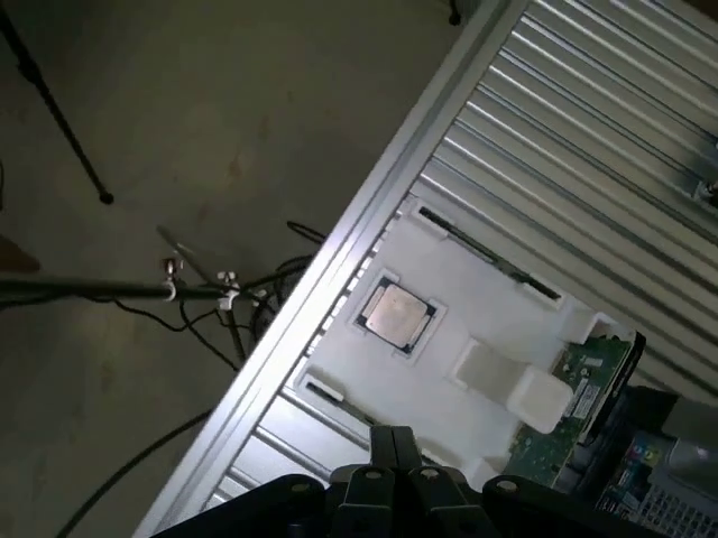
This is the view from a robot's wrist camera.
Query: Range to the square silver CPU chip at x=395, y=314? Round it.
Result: 36 cm.
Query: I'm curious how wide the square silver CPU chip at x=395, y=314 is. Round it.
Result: 5 cm.
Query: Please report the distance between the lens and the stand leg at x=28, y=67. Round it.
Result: 83 cm.
